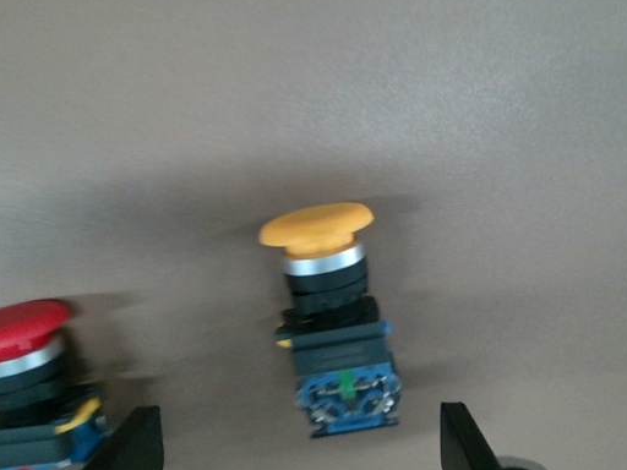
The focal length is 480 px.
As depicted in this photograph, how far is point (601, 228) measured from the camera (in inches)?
7.03

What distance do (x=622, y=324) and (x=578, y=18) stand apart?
0.119 meters

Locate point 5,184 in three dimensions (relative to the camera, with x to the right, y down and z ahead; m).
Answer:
(-0.119, -0.020, 0.187)

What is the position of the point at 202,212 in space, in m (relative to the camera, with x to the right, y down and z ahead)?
(-0.043, -0.009, 0.185)

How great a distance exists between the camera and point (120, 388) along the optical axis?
7.80 inches

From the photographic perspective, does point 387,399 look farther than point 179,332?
No

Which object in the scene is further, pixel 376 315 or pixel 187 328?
pixel 187 328

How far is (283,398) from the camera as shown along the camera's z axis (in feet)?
0.643

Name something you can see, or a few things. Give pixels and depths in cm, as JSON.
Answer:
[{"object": "button", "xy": [327, 312], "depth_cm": 16.8}]

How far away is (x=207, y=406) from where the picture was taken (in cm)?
19.8

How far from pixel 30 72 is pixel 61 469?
14.8 centimetres

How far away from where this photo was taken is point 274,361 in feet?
0.637

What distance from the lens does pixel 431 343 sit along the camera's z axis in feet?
0.622

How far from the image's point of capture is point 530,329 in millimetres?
186

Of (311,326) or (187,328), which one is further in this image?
(187,328)

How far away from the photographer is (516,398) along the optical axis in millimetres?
191

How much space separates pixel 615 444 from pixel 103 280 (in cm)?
22.2
